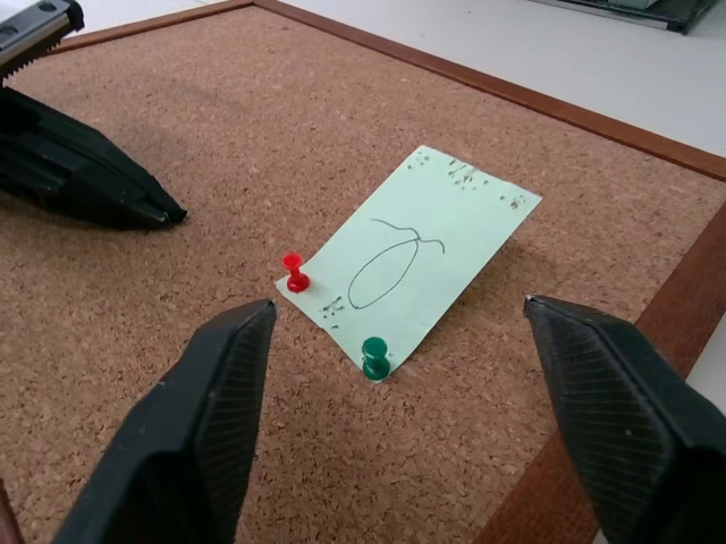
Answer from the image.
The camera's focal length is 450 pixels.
[INFO] the surface at (x=108, y=441) distance to camera: 4 inches
[INFO] the surface at (x=182, y=154) distance to camera: 8 inches
[INFO] the surface at (x=38, y=374) distance to camera: 5 inches
[INFO] the surface at (x=70, y=329) distance to camera: 5 inches
[INFO] the surface at (x=723, y=56) distance to camera: 12 inches
